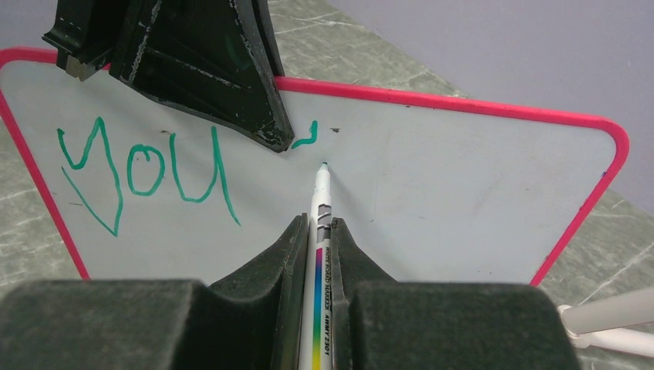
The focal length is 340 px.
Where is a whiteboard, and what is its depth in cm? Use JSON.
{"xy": [470, 179], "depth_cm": 20.0}
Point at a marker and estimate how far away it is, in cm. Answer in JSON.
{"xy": [316, 304], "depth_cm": 10.9}
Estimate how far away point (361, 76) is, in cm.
58.2
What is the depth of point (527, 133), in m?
0.183
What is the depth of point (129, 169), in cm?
20.4
